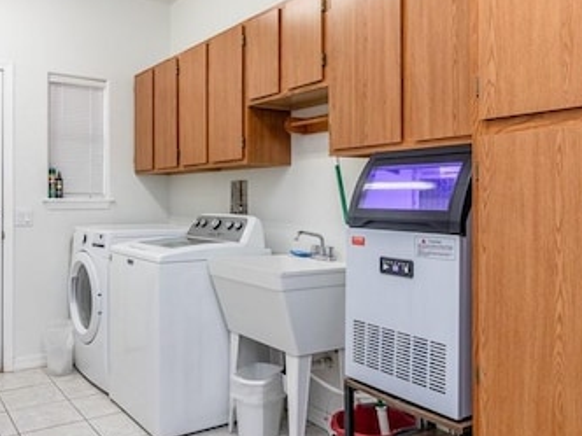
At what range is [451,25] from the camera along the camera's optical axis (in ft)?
6.19

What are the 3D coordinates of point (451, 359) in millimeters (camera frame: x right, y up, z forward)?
(481, -435, 1763)

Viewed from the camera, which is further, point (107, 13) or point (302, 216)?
point (107, 13)

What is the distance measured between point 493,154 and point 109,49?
3.54 m

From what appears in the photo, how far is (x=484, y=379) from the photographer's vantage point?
5.30ft

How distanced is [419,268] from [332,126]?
82cm

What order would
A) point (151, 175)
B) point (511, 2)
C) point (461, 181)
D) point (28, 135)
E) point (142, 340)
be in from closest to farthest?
point (511, 2)
point (461, 181)
point (142, 340)
point (28, 135)
point (151, 175)

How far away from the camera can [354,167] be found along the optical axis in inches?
110

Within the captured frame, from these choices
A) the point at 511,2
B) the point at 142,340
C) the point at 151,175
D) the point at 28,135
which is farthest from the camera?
the point at 151,175

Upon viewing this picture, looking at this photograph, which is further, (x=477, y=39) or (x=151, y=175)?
(x=151, y=175)

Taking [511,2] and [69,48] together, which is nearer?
[511,2]

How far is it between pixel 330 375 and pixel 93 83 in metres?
2.92

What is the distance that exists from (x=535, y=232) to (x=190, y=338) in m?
1.91

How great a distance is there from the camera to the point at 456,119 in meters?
1.90

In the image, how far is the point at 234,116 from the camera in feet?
10.1

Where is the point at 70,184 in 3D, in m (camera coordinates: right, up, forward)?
(-1.80, 0.27, 4.09)

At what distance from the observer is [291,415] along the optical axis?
2.52 m

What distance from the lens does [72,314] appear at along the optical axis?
3.76m

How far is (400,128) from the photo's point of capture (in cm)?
209

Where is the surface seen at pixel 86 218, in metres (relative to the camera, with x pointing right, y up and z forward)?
(-1.66, 0.00, 4.08)

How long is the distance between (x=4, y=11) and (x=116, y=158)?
140 cm

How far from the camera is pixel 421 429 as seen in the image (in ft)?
7.54

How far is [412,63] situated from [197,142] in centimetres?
177
